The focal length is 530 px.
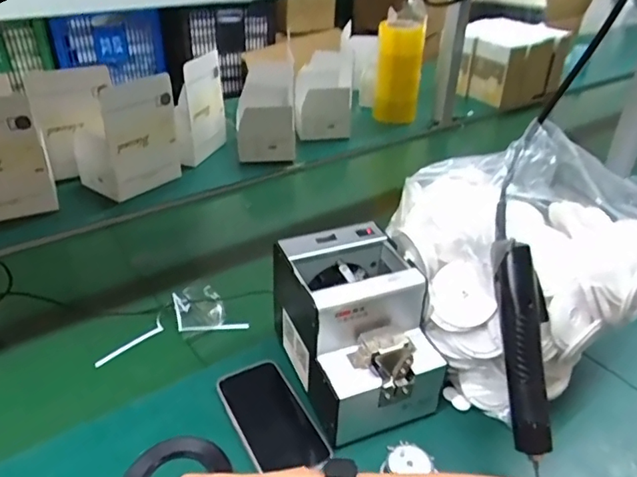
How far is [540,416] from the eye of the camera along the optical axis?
48.8 cm

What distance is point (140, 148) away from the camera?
0.934 m

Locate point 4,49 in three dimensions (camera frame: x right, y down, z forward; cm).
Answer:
(-122.7, -73.8, 207.3)

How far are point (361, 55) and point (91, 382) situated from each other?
3.383 ft

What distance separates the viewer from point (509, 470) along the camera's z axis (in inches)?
22.06

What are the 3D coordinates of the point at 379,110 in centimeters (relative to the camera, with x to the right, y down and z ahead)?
(15.0, -31.6, 130.8)

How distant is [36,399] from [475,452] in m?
0.501

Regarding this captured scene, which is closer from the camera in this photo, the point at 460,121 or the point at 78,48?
the point at 460,121

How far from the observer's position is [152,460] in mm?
501

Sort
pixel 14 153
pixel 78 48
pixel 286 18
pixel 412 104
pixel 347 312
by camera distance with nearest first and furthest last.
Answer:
1. pixel 347 312
2. pixel 14 153
3. pixel 412 104
4. pixel 78 48
5. pixel 286 18

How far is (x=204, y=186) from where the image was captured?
1058 millimetres

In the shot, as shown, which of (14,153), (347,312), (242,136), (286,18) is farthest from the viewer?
(286,18)

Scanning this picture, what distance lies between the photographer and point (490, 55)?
1.343 metres

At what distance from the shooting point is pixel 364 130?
53.68 inches

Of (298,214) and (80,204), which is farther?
(298,214)

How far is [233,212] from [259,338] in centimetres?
44.8

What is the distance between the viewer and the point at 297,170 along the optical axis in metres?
1.098

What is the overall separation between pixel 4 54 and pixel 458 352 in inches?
87.12

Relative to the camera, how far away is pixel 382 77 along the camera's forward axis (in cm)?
128.2

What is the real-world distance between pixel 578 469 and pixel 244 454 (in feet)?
1.096

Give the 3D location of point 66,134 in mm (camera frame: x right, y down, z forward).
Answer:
(-458, -189, 964)

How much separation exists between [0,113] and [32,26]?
153.4 cm

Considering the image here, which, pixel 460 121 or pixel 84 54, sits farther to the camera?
pixel 84 54
